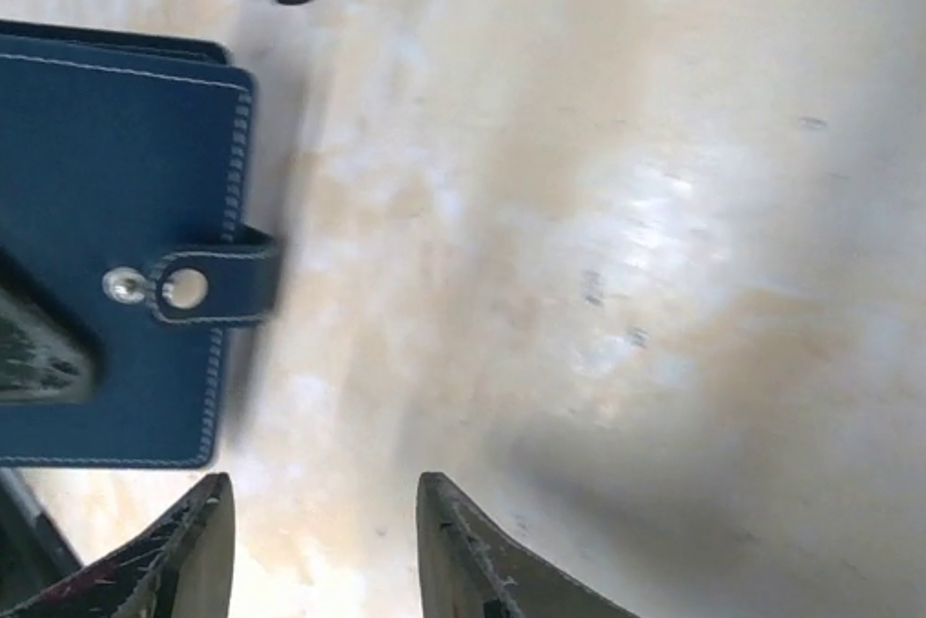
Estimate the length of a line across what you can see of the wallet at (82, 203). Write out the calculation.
True size ≈ 10.4 cm
Opposite edges: (82, 30), (82, 465)
Apparent size = 465 − 30 = 435 px
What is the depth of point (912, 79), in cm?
9.9
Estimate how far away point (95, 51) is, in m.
0.16
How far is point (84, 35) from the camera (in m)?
0.17
